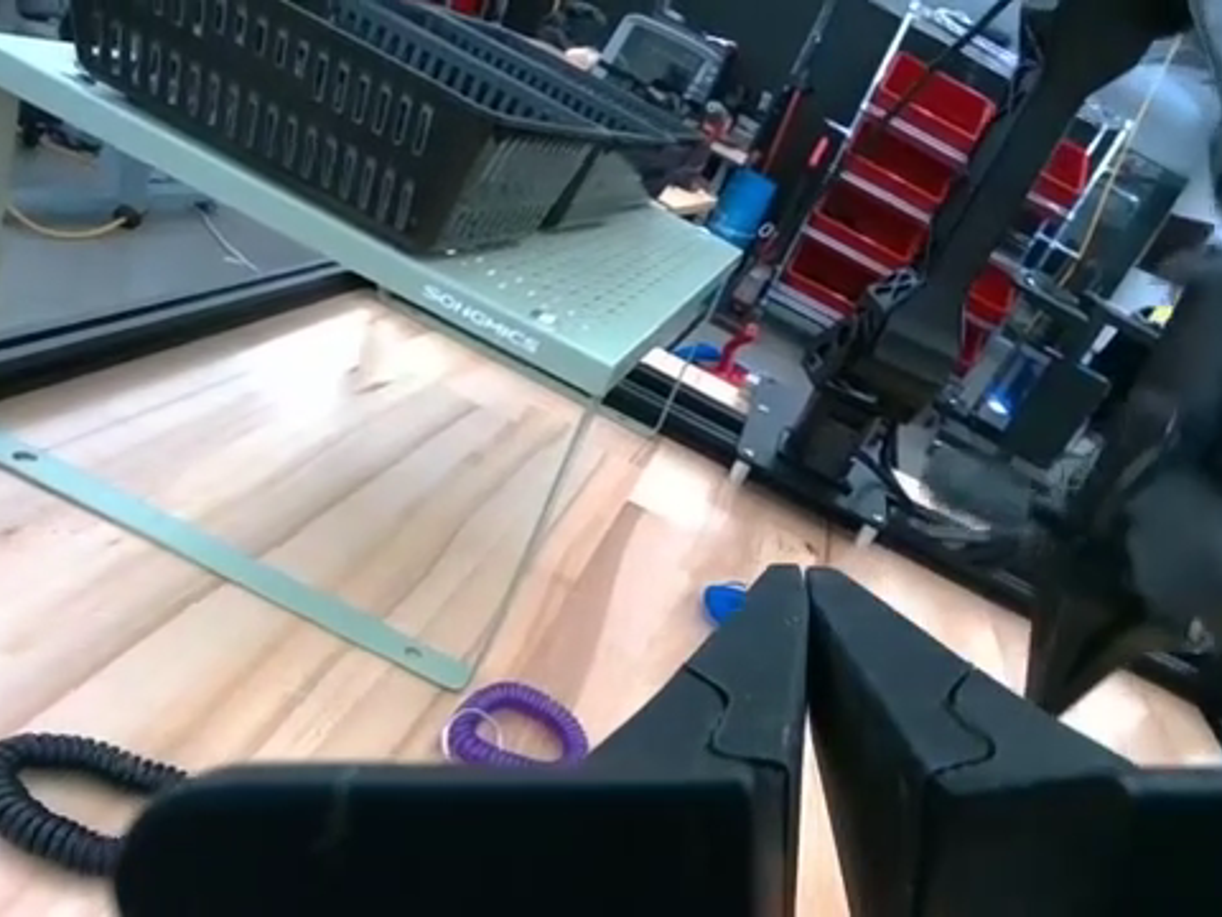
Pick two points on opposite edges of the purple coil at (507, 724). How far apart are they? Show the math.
Physical span ≈ 5.1 cm
Opposite edges: (446, 724), (579, 724)
Span in pixels = 579 − 446 = 133 px
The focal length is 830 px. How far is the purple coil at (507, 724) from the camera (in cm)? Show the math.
Depth = focal length × physical span / span in pixels = 830 × 5.1 / 133 = 31.8 cm
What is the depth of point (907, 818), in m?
0.063
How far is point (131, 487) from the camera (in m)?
0.338
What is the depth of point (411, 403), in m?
0.499
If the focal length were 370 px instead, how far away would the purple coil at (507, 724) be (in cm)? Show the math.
Depth = focal length × physical span / span in pixels = 370 × 5.1 / 133 = 14.2 cm
